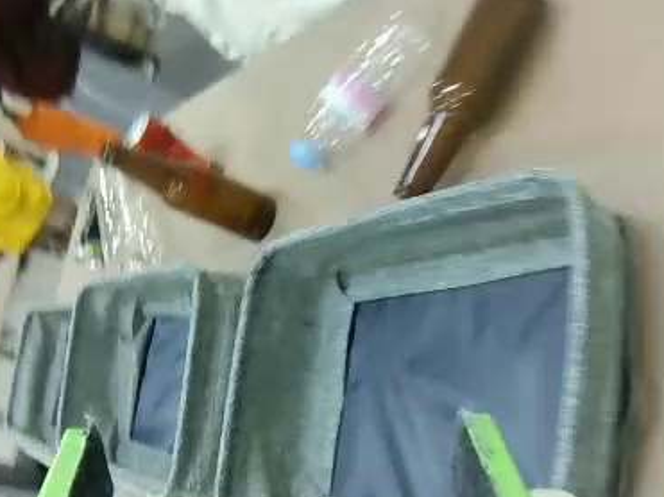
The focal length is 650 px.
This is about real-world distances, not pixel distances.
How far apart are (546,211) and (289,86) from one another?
454mm

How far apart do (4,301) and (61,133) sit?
83.0 centimetres

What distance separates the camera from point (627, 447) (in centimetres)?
32.5

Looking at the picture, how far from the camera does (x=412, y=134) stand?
0.565m

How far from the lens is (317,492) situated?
49.2 cm

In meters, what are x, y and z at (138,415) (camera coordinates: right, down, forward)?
(-0.237, 0.207, 0.755)

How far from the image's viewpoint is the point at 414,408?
1.505 ft

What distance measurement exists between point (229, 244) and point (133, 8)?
3.668m

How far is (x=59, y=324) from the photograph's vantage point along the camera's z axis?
1.007 metres

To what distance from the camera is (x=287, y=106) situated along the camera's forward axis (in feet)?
2.439

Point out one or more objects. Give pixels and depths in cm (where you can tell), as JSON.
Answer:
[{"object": "red can", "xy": [158, 138]}, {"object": "brown bottle", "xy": [204, 195], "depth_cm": 63.7}]

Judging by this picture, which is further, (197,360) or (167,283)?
(167,283)

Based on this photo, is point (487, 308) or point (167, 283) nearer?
point (487, 308)

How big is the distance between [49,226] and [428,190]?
2401 mm

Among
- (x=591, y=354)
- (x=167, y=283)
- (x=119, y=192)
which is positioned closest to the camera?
(x=591, y=354)

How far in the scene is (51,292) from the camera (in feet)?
8.257

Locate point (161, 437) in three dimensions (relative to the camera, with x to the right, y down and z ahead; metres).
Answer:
(-0.193, 0.218, 0.702)

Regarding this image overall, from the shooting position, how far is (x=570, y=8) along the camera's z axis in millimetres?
468
